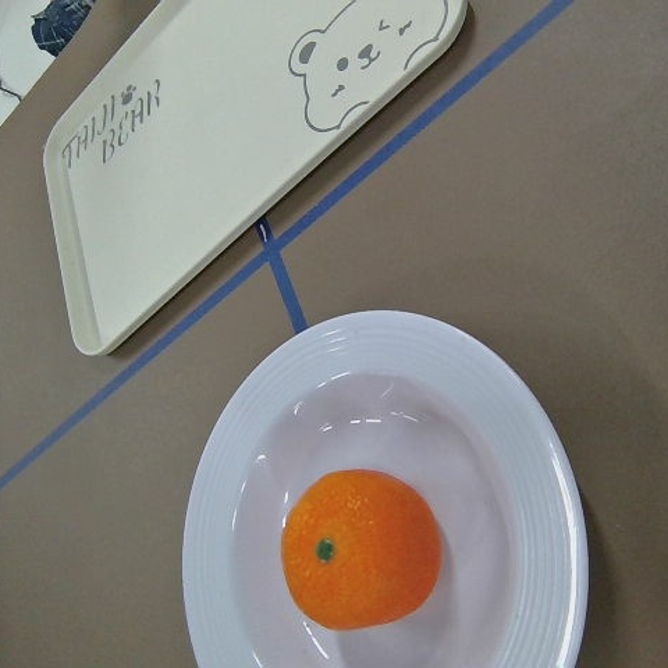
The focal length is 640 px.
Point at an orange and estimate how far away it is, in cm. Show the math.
Location: (361, 536)
Edges: (283, 561), (439, 533)
Span in the image = √((439 - 283)² + (561 - 533)²) = 158 px
True span ≈ 7.1 cm
Depth = focal length × true span / span in the image = 640 × 7.1 / 158 = 28.8 cm
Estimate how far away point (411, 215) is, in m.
0.368
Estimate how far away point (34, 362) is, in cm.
54.9
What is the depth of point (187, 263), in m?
0.464
